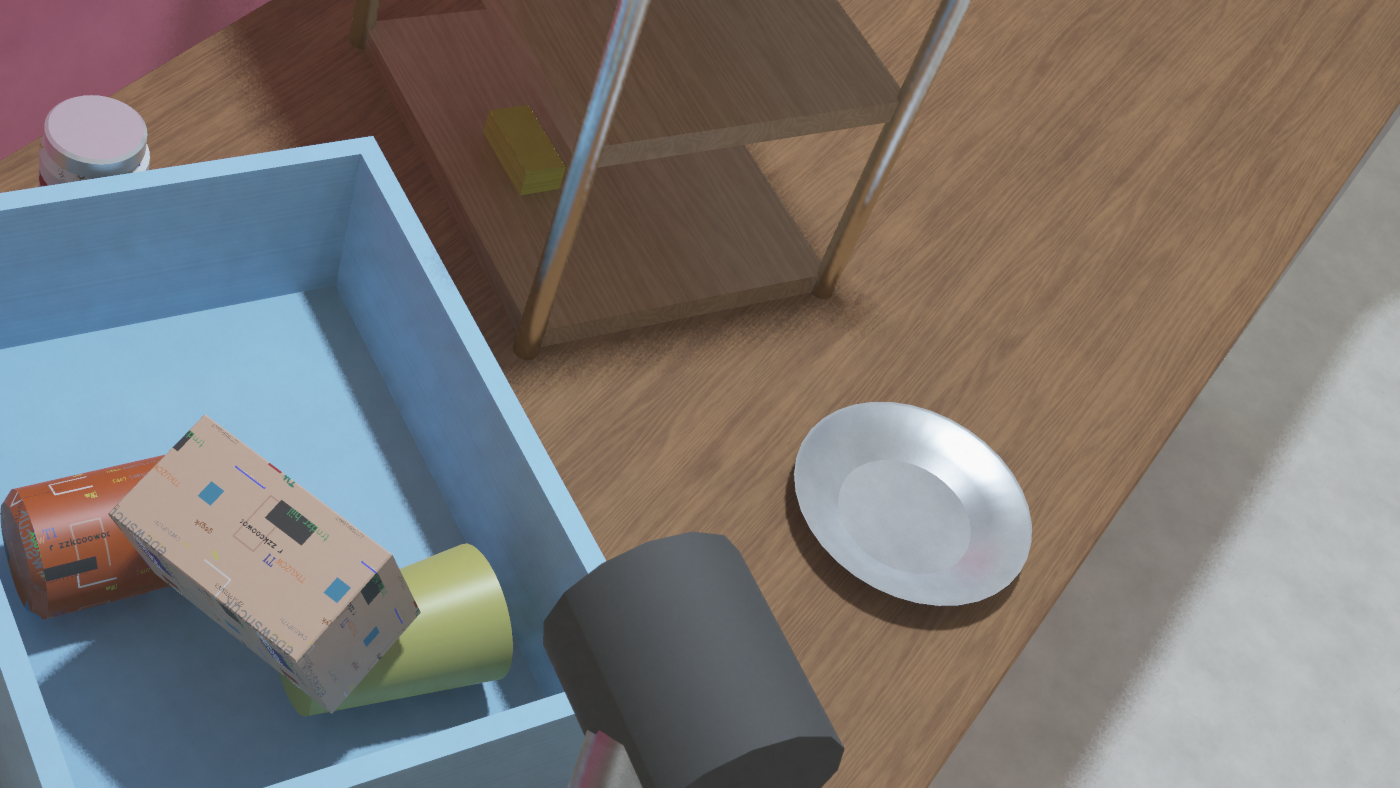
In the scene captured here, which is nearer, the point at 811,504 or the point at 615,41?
the point at 615,41

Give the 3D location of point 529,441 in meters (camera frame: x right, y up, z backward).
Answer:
(-0.092, -0.026, -1.057)

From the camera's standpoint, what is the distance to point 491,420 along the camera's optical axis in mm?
1078

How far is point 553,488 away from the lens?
1041 mm

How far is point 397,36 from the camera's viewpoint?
1.393 metres

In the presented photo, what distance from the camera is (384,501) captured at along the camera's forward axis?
115.0cm

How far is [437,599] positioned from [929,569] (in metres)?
0.346

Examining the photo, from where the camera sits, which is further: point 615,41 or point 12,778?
point 615,41

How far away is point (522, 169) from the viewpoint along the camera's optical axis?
1311 millimetres

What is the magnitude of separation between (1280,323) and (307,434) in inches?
67.66

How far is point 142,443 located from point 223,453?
19.0 cm

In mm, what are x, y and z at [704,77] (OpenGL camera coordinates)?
(3, 194, -1197)

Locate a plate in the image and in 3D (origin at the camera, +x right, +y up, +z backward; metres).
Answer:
[913, 503], at (0.138, -0.071, -1.260)

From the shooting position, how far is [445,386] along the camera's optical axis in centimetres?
112.5

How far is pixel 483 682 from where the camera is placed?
1.065 metres

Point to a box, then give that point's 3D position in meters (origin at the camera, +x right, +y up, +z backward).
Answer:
(268,562), at (-0.206, -0.081, -0.934)

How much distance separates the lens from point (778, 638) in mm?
647

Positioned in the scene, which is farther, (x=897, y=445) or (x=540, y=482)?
(x=897, y=445)

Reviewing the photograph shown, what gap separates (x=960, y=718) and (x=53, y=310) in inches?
23.09
